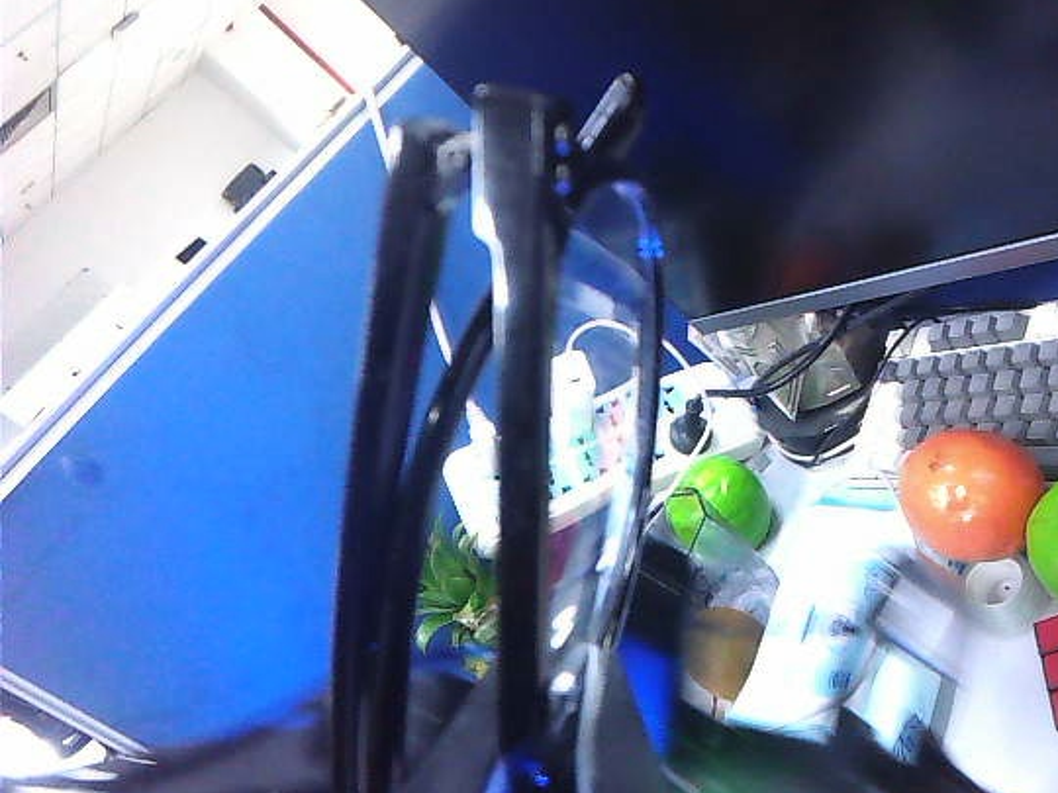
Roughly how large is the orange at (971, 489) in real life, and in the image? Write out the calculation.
Physical span ≈ 7.2 cm
Opposite edges: (971, 431), (971, 560)
Span in pixels = 560 - 431 = 129 px
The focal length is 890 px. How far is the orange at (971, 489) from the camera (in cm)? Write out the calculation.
Distance = focal length × physical span / span in pixels = 890 × 7.2 / 129 = 49.7 cm
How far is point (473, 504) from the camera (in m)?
0.732
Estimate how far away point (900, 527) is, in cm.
56.5
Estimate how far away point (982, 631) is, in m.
0.524
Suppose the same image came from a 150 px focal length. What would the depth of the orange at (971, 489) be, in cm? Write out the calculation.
Distance = focal length × physical span / span in pixels = 150 × 7.2 / 129 = 8.4 cm
